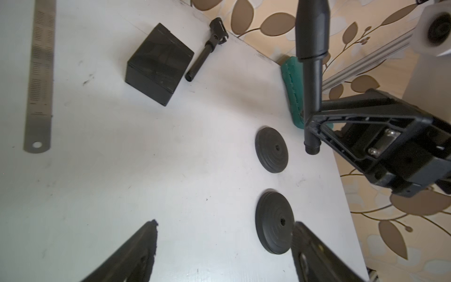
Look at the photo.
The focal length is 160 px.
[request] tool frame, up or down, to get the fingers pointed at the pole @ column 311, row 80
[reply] up
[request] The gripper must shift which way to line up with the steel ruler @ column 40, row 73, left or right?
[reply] left
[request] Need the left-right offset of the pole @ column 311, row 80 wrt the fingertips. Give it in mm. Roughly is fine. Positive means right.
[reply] +90
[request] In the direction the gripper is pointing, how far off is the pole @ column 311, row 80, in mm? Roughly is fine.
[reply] 110
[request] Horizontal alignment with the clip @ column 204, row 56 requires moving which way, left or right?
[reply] left
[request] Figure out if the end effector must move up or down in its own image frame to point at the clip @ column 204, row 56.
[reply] up
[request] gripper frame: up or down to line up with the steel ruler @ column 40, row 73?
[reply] up
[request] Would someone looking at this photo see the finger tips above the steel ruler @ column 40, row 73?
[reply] no
